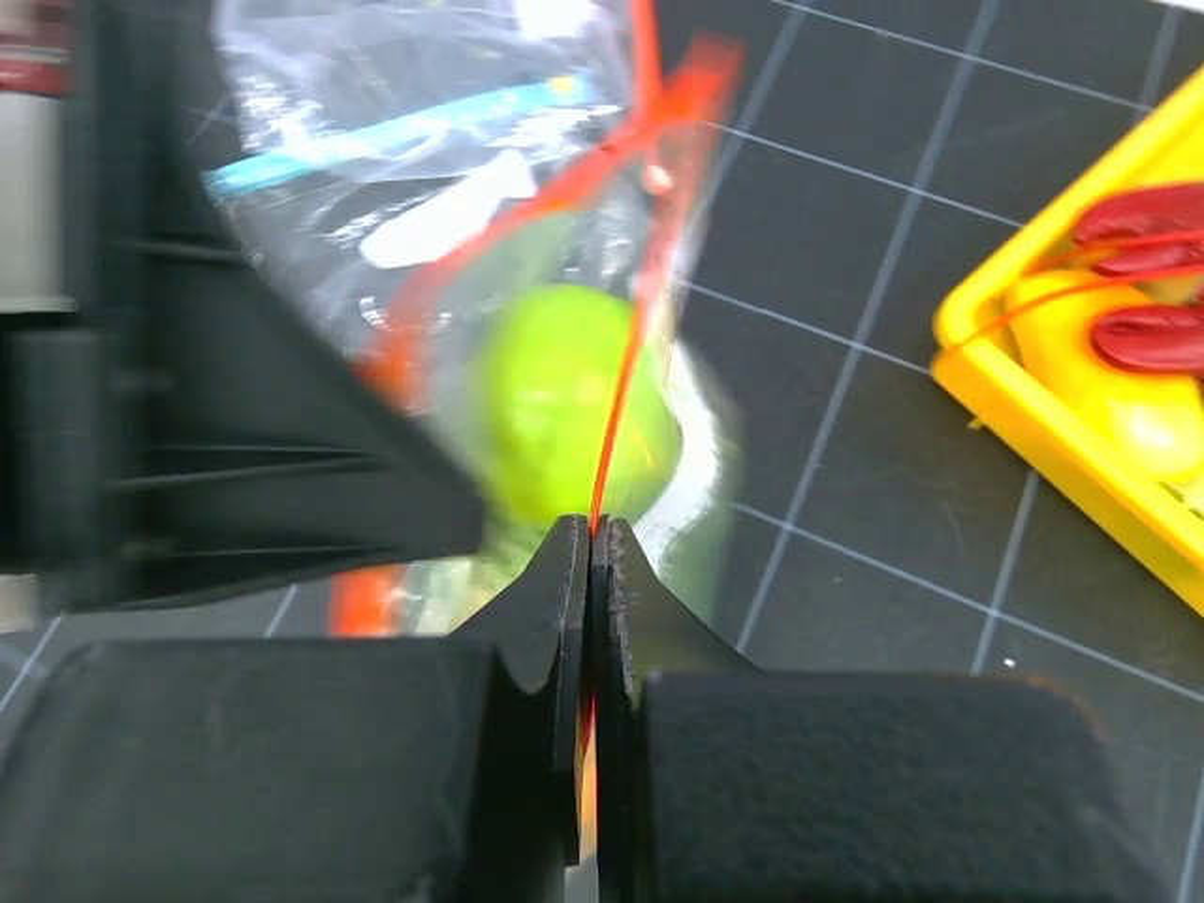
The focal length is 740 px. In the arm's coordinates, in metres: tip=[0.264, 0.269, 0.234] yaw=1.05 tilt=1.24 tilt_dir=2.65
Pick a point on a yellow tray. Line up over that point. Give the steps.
Yellow tray: pixel (981, 375)
Going straight down, the gripper lands at: (632, 649)
Gap right in the image ≈ 0.160 m
Gap up in the image ≈ 0.114 m
Image right, in the arm's axes = (cos(yaw), sin(yaw)) = (cos(1.05), sin(1.05)) = (0.498, 0.867)
Image up, in the arm's axes = (-sin(yaw), cos(yaw)) = (-0.867, 0.498)
Move = gap right × image right + gap up × image up = 0.160 × (0.498, 0.867) + 0.114 × (-0.867, 0.498) = (-0.019, 0.195) m
Target = tip + move = (0.264, 0.269) + (-0.019, 0.195) = (0.245, 0.464) m
Length of the move = √((-0.019)² + 0.195²) = 0.196 m
Already lined up (within 0.02 m)? 0.196 ≥ 0.02, so no
